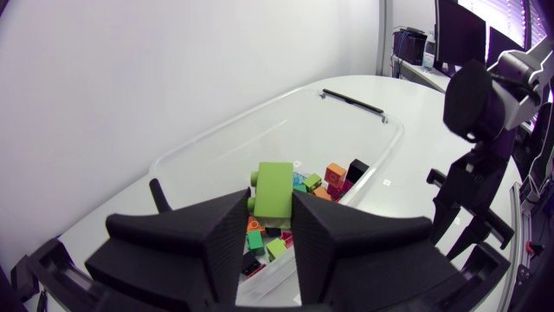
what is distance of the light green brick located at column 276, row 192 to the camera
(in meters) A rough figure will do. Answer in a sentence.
The z-distance from the camera to the light green brick located at column 276, row 192 is 0.10 meters.
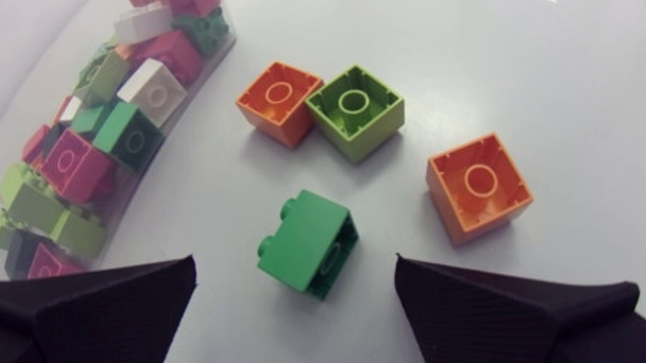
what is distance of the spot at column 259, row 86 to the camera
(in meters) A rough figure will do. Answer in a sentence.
The z-distance from the camera to the spot at column 259, row 86 is 0.16 meters.
